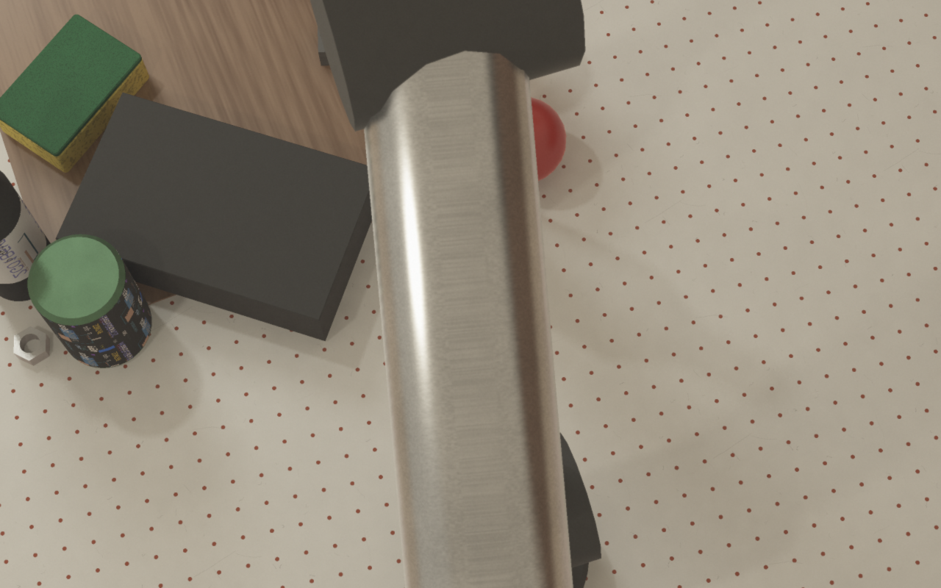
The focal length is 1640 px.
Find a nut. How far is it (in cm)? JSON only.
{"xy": [28, 336], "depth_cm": 133.3}
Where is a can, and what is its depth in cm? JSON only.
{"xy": [90, 300], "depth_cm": 123.1}
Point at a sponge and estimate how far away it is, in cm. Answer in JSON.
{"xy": [70, 92], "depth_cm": 137.6}
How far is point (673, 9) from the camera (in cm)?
144.1
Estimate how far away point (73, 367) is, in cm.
133.2
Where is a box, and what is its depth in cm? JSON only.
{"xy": [225, 214], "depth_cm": 132.1}
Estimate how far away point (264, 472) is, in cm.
129.8
